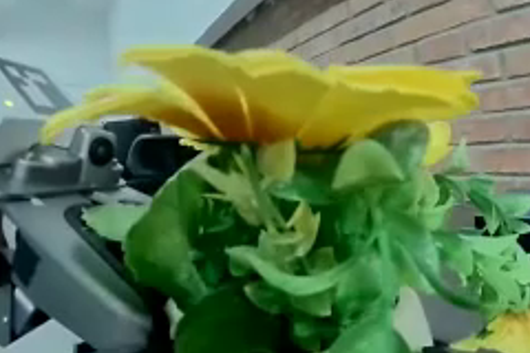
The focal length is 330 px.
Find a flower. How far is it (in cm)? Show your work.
Location: (252, 93)
Endpoints: (258, 141), (261, 50)
Apparent size = √((261 − 258)² + (141 − 50)²) = 91 px
True size ≈ 1.9 cm
Distance from the camera = focal length × true size ÷ apparent size = 330 × 1.9 ÷ 91 = 6.9 cm
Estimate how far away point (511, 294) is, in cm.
9.5
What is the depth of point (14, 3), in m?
2.722
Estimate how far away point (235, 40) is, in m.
1.304
